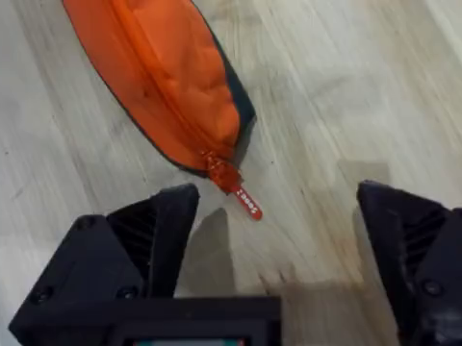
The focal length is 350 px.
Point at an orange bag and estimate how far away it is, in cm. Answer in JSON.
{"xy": [161, 63], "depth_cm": 19.3}
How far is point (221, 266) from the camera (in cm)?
25.7
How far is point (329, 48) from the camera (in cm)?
29.4
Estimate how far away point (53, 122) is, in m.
0.275
